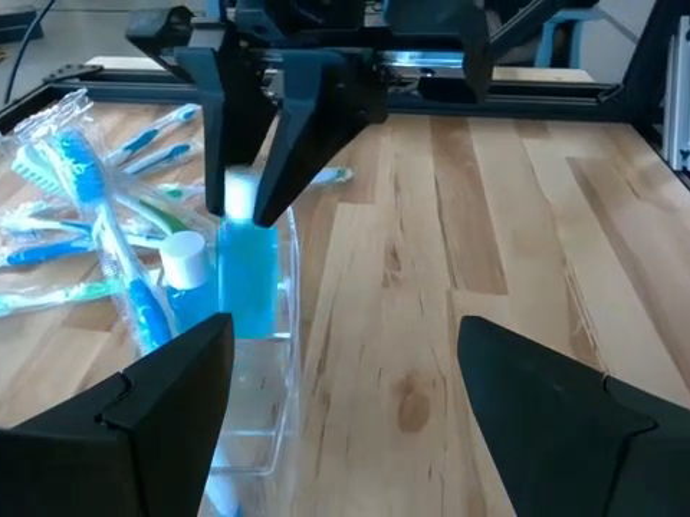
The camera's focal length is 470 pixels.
Q1. Camera distance of point (419, 52)?
A: 7.4 inches
B: 3.5 inches
A1. A

Q2. What is the depth value of point (183, 286)?
A: 6.0 inches
B: 8.9 inches
A2. B

Q3. What's the depth of point (664, 94) in this frame?
A: 11.6 inches
B: 20.7 inches
A3. B

Q4. At what distance from the camera does point (214, 487) appear?
A: 36.1 inches
B: 17.9 inches
C: 4.4 inches
D: 8.9 inches
A4. D

Q5. Under 5.7 inches from the camera, point (43, 280)?
A: Yes
B: No
A5. B

Q6. Roughly how far is point (183, 286) from point (664, 94) in the actual scene?
A: 7.2 inches
B: 37.6 inches
C: 21.7 inches
D: 12.5 inches
A6. C

Q7. Guess how far point (46, 203) is from the lens.
A: 26.3 inches
B: 9.7 inches
C: 15.9 inches
A7. C

